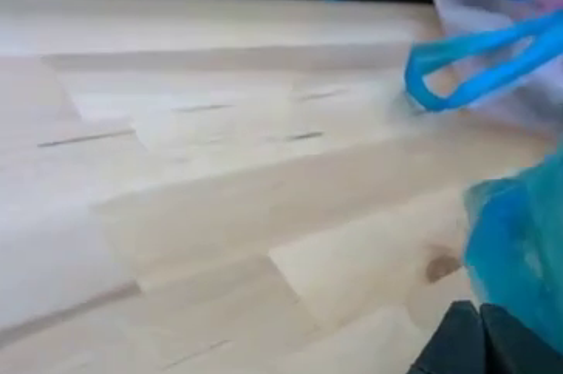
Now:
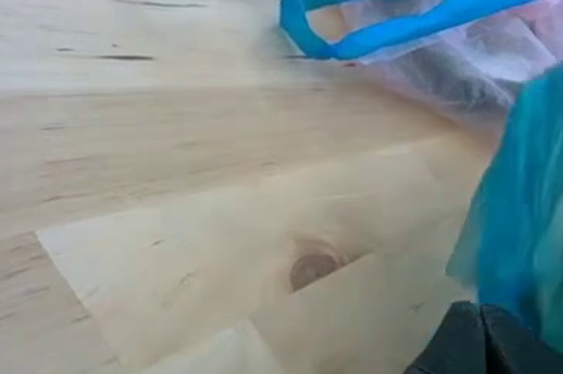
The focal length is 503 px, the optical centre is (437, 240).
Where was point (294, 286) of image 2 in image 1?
[431, 279]
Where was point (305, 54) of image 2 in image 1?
[426, 109]
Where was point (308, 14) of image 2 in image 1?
[425, 78]
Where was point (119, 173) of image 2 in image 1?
[310, 211]
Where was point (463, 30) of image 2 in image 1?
[558, 62]
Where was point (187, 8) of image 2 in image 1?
[341, 93]
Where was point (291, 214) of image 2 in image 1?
[424, 228]
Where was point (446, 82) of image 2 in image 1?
[546, 109]
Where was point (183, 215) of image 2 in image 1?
[350, 235]
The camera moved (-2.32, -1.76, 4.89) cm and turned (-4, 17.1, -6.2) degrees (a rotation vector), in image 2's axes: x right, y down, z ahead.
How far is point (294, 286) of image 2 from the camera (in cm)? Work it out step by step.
In image 1: (431, 279)
Lens distortion: small
With the camera's turn undone = (431, 279) rotated by (4, -17.1, 6.2) degrees = (274, 235)
Parallax in y = 235 − 286 = -51 px
Pixels from centre = 235 − 240 = -5 px
Depth = (focal length × move down − pixels from centre × move ahead) / parallax = (503 × (-1.76) − (-5) × 4.89) / (-51) = (-885.28 − (-24.45)) / (-51) = -860.83 / (-51) = 16.9 cm
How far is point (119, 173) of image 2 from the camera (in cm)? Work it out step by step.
In image 1: (310, 211)
Lens distortion: small
With the camera's turn undone = (310, 211) rotated by (4, -17.1, 6.2) degrees = (137, 145)
Parallax in y = 145 − 173 = -28 px
Pixels from centre = 145 − 240 = -95 px
Depth = (focal length × move down − pixels from centre × move ahead) / parallax = (503 × (-1.76) − (-95) × 4.89) / (-28) = (-885.28 − (-464.55)) / (-28) = -420.73 / (-28) = 15.0 cm
